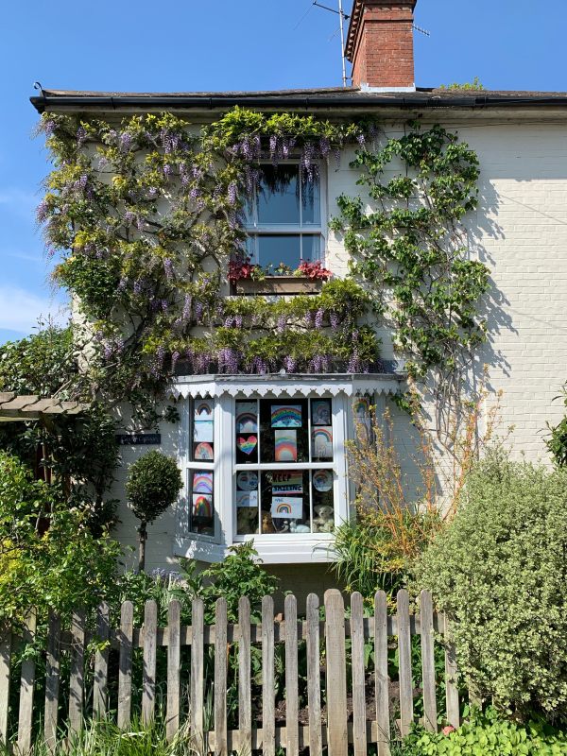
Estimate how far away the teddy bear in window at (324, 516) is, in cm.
708.8
